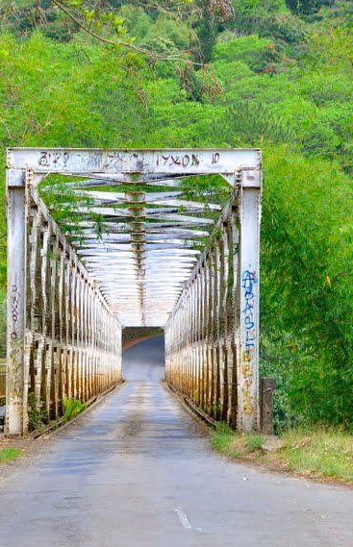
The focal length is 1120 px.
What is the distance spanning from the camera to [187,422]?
120 ft

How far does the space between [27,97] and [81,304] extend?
8.67 m

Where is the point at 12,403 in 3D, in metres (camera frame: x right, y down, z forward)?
(-3.65, 2.89, 24.81)

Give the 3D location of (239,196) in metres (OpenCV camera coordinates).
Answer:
(1.43, -1.73, 25.63)

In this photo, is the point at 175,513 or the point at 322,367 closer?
the point at 175,513

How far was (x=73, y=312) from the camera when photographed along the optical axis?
42.5 m

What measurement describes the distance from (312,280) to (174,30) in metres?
50.1

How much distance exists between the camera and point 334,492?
1483 cm

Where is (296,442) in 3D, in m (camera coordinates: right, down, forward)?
(2.15, 3.02, 19.90)

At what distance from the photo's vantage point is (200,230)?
36430 millimetres

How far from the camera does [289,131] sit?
5617 cm

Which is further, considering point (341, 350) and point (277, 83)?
point (277, 83)

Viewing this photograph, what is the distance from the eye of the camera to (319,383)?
79.9ft

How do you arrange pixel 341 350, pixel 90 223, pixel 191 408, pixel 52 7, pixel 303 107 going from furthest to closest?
pixel 303 107 > pixel 191 408 > pixel 90 223 > pixel 341 350 > pixel 52 7

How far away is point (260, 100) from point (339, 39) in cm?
3925

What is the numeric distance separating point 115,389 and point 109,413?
3069 cm

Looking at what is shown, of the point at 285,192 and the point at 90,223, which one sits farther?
the point at 90,223

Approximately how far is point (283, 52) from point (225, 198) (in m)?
41.0

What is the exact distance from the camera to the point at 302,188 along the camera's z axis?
86.1 ft

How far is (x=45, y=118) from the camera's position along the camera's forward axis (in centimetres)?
4136

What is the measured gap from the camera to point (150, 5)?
1040cm

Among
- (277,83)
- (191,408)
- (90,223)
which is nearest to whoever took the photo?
(90,223)

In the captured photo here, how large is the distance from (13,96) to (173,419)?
12.9 meters
